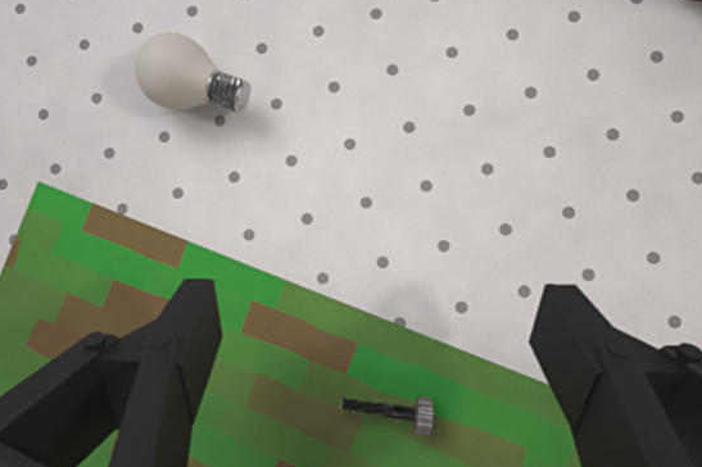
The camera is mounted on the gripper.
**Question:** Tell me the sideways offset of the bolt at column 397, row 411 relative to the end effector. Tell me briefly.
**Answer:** My estimate is 10 mm to the right.

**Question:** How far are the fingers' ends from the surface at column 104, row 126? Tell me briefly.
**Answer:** It's 129 mm.

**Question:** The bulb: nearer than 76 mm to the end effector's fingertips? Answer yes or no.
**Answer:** no

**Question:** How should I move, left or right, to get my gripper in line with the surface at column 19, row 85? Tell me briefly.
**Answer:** Left, judging by the image.

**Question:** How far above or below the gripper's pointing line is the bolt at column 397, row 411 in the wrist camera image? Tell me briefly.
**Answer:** You need 45 mm down.

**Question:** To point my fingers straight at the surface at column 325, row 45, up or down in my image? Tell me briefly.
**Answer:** Head up to aim at the surface at column 325, row 45.

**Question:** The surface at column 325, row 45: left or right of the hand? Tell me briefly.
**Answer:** Confirmed: left.

